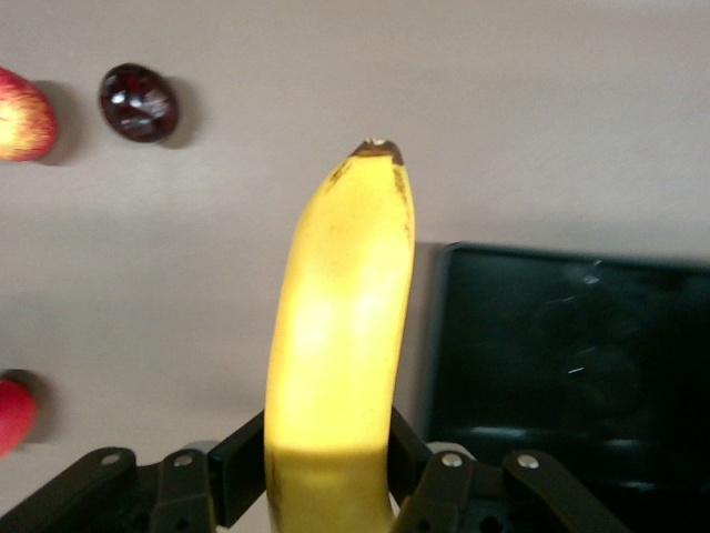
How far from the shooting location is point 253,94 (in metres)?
0.377

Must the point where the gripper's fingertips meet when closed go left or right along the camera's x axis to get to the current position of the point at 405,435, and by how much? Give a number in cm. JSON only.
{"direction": "right", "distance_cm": 2.5}

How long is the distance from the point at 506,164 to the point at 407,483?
0.333 meters

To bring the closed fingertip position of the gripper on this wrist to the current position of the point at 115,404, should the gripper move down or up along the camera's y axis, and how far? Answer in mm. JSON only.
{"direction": "down", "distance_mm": 71}

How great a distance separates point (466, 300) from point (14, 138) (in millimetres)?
399

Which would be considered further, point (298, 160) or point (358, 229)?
point (298, 160)

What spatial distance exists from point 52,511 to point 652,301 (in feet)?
1.488

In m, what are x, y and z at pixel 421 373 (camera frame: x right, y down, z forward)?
(0.060, 0.098, 0.412)

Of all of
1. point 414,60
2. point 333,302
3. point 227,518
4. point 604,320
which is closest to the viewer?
point 227,518

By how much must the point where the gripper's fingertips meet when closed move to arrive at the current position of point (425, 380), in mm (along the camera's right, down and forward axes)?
(74, 42, 248)

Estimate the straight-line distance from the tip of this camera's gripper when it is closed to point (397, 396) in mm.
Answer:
265

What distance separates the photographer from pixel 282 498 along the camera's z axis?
11.5 cm

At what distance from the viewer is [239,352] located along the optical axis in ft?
1.362

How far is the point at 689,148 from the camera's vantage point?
14.66 inches

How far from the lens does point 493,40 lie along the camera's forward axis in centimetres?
36.4

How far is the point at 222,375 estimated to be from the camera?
0.419m

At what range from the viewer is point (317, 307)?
11.1cm

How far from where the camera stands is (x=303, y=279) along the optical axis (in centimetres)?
11.3

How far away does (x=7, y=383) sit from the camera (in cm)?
40.0

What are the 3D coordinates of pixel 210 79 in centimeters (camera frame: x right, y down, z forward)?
(-13.1, -16.9, 37.6)

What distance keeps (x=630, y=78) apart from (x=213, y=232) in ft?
1.283

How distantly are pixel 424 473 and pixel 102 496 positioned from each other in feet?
0.244

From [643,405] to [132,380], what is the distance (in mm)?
497

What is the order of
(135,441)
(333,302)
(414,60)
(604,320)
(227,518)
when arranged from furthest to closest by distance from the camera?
(135,441) → (604,320) → (414,60) → (333,302) → (227,518)

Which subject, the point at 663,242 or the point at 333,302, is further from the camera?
the point at 663,242

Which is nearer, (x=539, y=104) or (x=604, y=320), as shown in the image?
(x=539, y=104)

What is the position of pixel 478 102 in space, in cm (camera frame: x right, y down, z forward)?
(10.4, -14.7, 37.2)
